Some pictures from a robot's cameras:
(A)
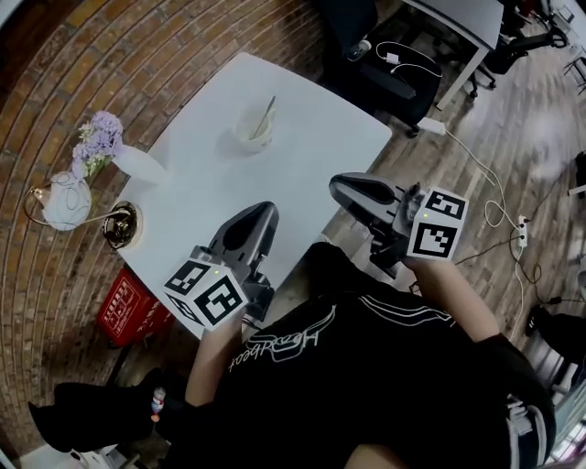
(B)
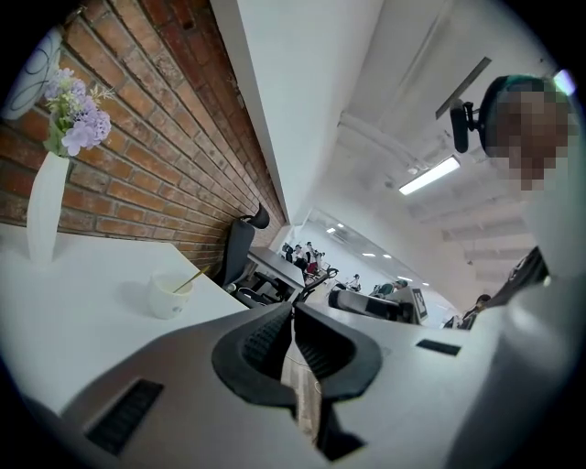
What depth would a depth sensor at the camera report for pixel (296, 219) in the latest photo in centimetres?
323
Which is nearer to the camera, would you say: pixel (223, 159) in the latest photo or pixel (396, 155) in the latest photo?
pixel (223, 159) in the latest photo
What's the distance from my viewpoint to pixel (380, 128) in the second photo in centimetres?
145
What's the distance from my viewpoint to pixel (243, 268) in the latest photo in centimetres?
126
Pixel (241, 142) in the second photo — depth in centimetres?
62
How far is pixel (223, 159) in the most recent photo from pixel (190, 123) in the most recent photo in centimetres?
25
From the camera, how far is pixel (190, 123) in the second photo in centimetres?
34
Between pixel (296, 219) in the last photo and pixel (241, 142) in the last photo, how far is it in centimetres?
263
